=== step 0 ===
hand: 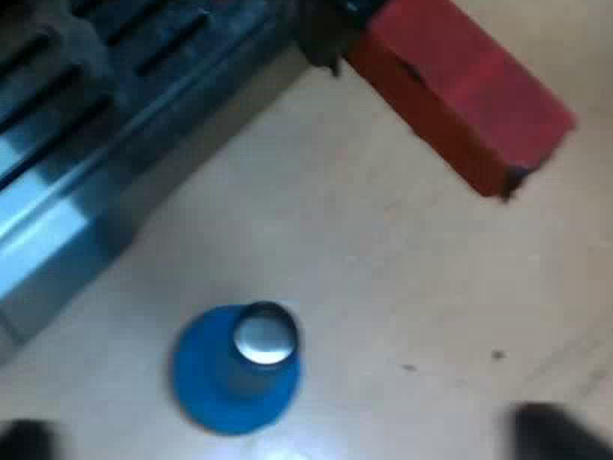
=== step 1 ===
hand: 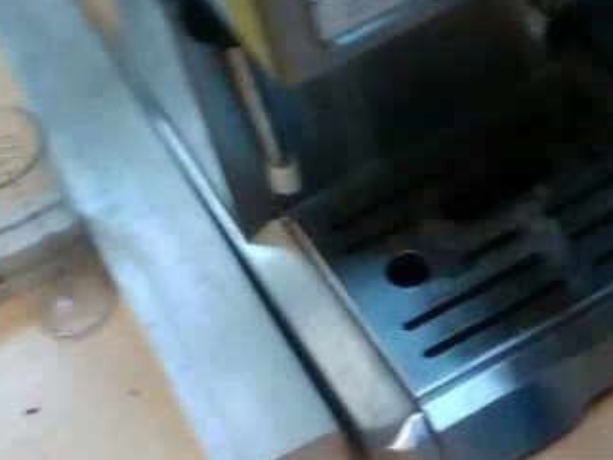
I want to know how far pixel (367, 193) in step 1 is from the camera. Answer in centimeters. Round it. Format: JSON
{"value_cm": 51}

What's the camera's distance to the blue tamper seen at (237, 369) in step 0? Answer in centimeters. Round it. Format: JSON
{"value_cm": 29}

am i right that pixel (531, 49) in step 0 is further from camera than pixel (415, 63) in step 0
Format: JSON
{"value": true}

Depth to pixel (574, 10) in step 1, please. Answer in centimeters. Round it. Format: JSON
{"value_cm": 35}

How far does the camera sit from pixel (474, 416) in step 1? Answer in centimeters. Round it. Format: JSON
{"value_cm": 44}

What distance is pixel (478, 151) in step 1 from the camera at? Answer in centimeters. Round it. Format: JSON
{"value_cm": 51}

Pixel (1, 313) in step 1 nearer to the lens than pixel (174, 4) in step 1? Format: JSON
{"value": false}

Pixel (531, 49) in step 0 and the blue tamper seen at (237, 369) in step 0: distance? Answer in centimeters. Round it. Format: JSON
{"value_cm": 23}

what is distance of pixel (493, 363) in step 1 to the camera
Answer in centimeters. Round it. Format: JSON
{"value_cm": 45}

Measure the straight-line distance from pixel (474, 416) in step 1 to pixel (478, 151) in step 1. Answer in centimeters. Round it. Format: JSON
{"value_cm": 13}

